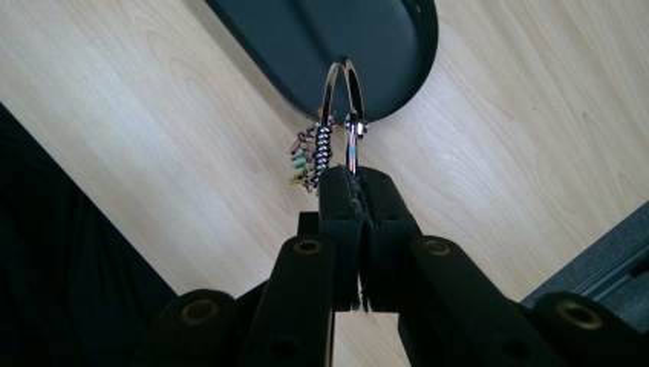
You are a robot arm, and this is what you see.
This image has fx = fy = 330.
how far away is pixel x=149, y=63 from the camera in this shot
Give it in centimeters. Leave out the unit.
29.3
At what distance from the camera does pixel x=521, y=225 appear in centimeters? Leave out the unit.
34.1
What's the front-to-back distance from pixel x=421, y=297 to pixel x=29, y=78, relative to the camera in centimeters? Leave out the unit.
22.0
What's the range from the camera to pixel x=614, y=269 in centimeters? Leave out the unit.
114.3
